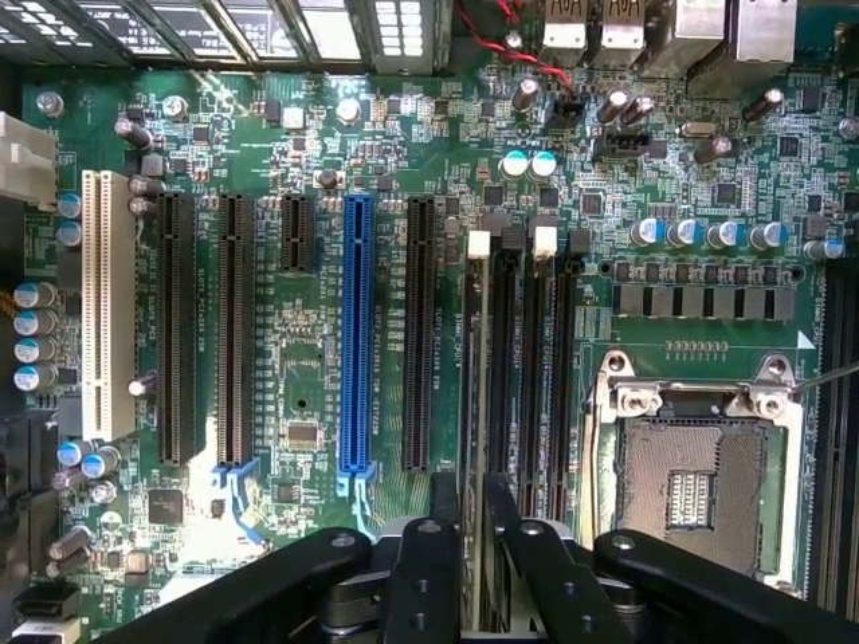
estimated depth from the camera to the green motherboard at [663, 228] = 18 centimetres
